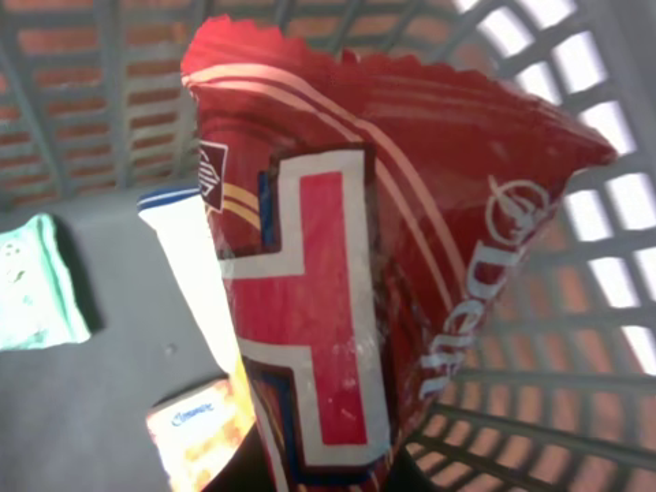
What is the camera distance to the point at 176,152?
28.7cm

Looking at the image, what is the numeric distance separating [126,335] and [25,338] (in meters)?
0.060

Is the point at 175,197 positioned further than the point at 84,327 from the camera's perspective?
Yes

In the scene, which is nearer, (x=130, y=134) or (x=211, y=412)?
(x=130, y=134)

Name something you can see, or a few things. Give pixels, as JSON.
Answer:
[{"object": "red snack bag", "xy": [339, 275]}]

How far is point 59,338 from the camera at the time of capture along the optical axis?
26.5 cm

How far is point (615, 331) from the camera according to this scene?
222mm

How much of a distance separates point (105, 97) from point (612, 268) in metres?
0.257

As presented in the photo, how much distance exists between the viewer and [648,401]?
212 mm

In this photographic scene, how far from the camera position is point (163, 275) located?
1.030 feet

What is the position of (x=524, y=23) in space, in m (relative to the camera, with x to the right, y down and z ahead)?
(0.095, -0.108, 0.217)

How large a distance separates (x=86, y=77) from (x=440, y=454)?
290 mm

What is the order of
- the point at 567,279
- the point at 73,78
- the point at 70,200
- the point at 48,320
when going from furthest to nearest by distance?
the point at 70,200 → the point at 48,320 → the point at 567,279 → the point at 73,78

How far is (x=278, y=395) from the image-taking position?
0.060 m

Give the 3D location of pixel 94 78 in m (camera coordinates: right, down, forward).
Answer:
(-0.104, -0.074, 0.193)

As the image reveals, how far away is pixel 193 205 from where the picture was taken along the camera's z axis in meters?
0.302

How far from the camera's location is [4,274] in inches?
9.98

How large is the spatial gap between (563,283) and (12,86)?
0.911 feet
